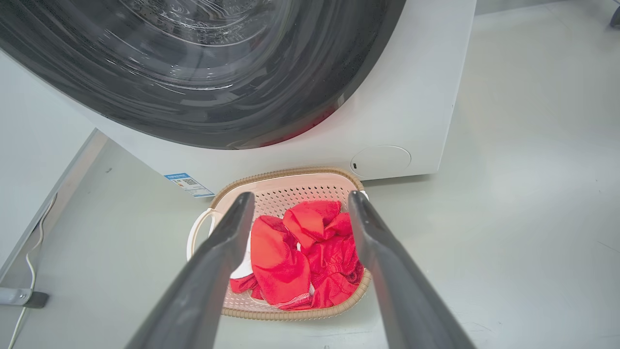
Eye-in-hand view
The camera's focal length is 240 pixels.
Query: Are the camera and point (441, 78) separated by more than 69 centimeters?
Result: No.
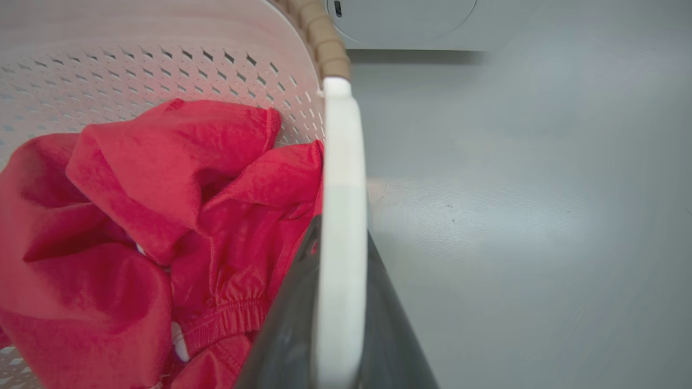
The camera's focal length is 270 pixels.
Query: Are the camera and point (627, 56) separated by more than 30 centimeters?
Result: No.
